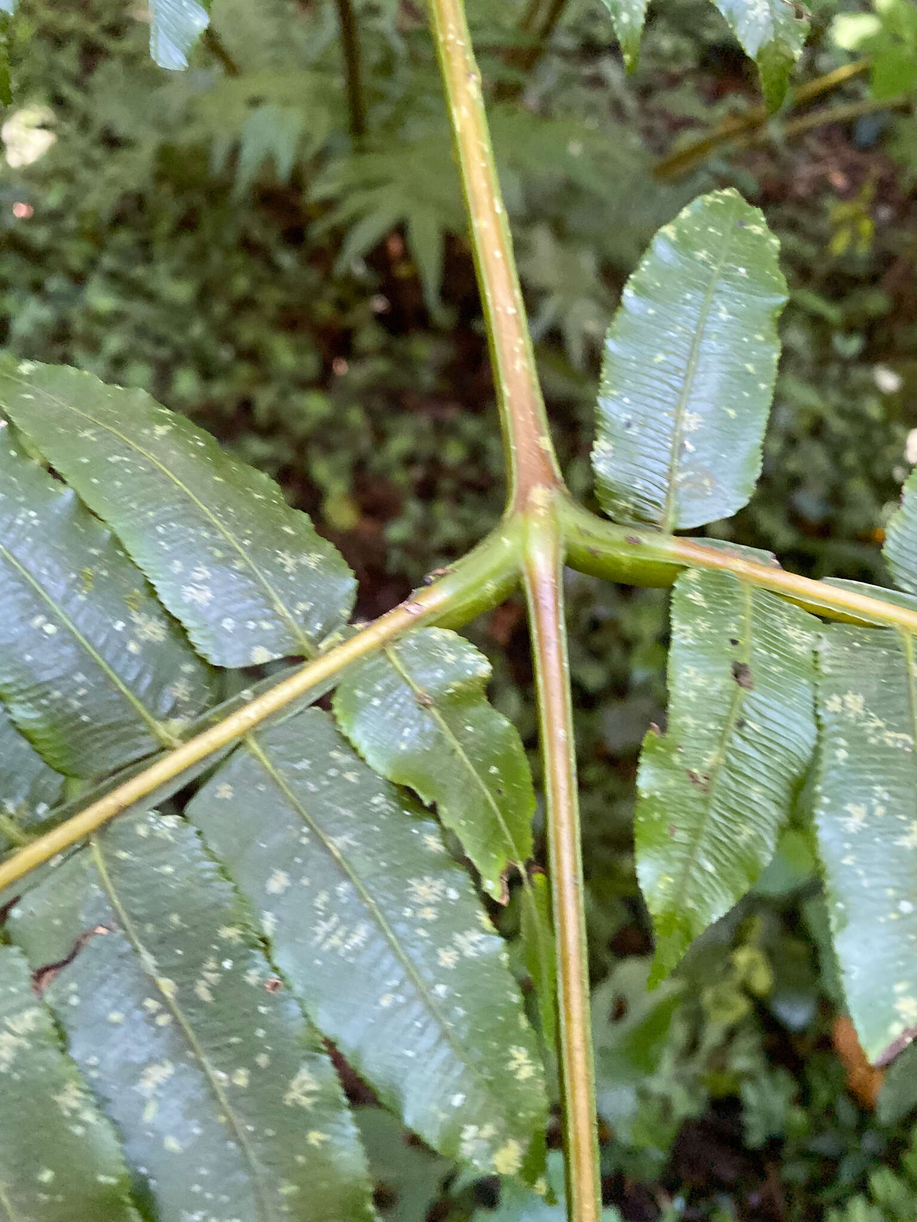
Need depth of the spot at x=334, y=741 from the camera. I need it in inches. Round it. 9in
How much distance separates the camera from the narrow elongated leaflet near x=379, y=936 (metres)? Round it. 0.22m
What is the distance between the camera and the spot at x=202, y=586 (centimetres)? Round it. 24cm
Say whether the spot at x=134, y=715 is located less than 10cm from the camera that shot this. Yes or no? no
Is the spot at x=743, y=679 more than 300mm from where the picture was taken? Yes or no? no
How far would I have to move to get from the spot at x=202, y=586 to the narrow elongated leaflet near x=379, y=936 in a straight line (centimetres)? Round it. 8cm
